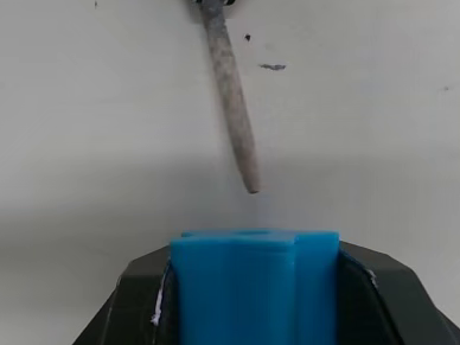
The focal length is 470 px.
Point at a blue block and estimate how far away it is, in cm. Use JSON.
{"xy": [257, 289], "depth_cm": 7.9}
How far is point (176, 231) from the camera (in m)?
0.107
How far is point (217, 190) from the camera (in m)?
0.109
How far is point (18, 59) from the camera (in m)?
0.105
